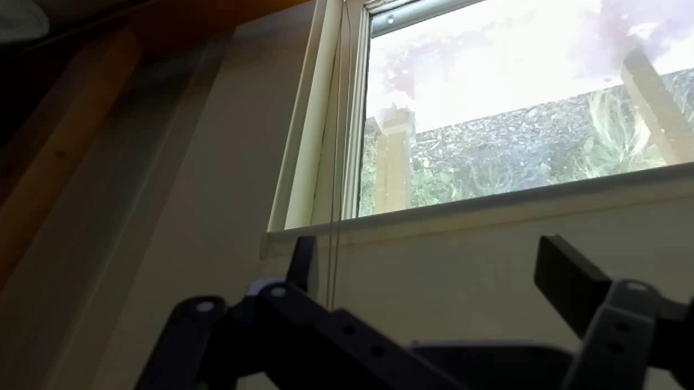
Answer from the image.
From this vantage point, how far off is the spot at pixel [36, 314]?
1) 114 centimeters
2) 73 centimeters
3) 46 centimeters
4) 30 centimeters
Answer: 3
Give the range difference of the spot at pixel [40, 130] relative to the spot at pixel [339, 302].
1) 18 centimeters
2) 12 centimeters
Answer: 1
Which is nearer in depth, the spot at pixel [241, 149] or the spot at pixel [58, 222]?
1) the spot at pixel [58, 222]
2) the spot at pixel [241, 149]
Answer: 2
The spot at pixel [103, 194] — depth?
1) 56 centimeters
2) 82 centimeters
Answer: 1
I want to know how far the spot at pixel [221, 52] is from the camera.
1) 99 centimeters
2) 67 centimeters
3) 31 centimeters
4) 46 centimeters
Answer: 2
